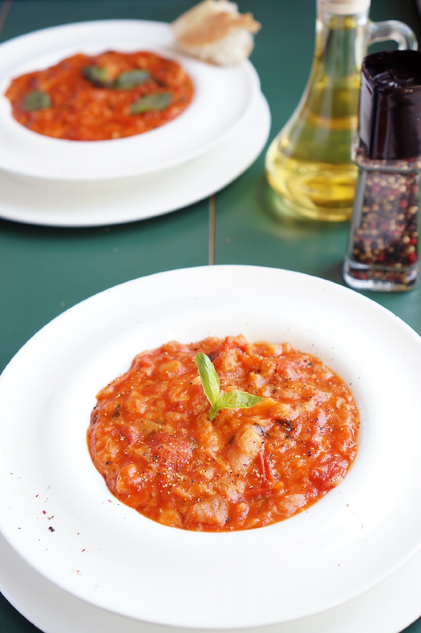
The chunky tomato stew at (x=228, y=446), length end to end? Use a full sentence. Physically, the chunky tomato stew at (x=228, y=446) is about 6.2 in in length.
Along whichever side is longest, how long is the basil sprig garnish at (x=118, y=81)? Use a full sentence. The actual length of the basil sprig garnish at (x=118, y=81) is close to 2.2 in.
What's the as-the-crow-flies distance from the basil sprig garnish at (x=118, y=81) to the bottle handle at (x=393, y=33)? Use a full sentence. From the basil sprig garnish at (x=118, y=81) to the bottle handle at (x=393, y=33) it is 10.3 in.
